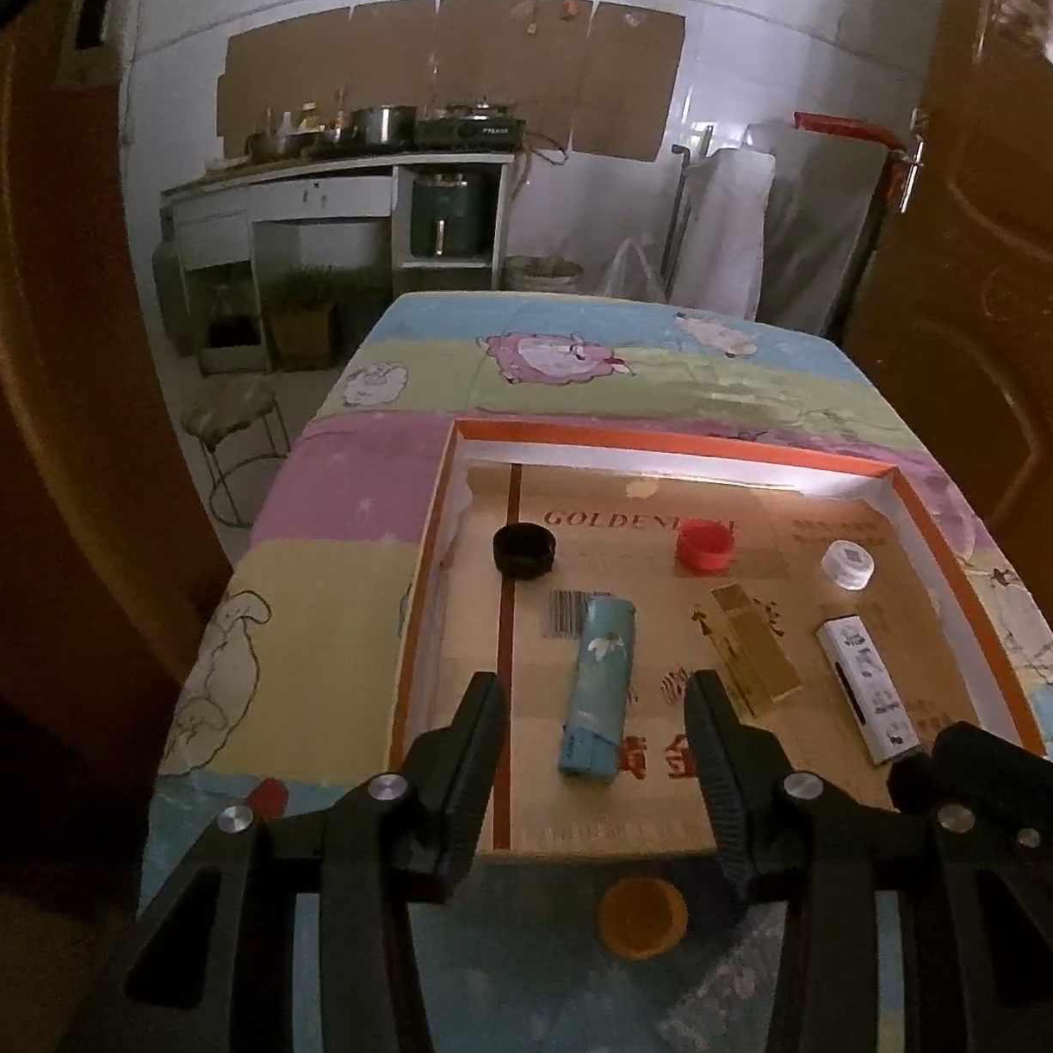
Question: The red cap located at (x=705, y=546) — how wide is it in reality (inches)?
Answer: 1.2

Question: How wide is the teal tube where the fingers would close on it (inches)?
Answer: 0.9

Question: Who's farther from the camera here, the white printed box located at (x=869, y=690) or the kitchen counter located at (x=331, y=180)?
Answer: kitchen counter

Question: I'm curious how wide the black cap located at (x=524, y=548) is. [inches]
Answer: 1.2

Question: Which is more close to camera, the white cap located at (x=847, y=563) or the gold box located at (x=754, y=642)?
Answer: gold box

